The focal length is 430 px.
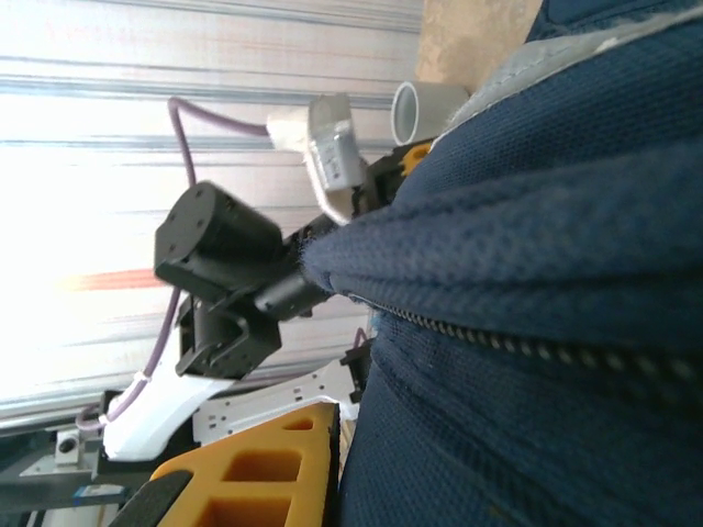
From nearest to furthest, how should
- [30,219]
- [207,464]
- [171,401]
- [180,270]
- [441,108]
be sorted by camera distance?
[207,464] < [180,270] < [171,401] < [441,108] < [30,219]

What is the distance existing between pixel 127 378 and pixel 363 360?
0.514 metres

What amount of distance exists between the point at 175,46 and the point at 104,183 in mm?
222

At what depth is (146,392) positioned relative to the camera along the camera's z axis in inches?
15.65

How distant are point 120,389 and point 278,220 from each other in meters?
0.436

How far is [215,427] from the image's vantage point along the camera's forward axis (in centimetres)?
49.8

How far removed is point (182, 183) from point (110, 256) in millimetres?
167

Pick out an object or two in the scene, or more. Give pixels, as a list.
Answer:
- blue fabric (549, 275)

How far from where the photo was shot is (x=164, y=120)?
61.5 centimetres

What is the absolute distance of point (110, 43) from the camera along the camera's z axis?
554 mm

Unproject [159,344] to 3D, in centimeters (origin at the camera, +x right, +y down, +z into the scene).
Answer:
(-17.1, 7.5, 39.0)

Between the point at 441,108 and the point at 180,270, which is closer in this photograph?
the point at 180,270

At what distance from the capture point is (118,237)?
2.210ft

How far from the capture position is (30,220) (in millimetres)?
625

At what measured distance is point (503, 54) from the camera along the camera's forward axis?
0.447 meters

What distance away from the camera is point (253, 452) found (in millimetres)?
69

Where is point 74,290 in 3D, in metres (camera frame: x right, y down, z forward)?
(-0.443, 0.048, 0.691)

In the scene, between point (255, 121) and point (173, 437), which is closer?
point (173, 437)
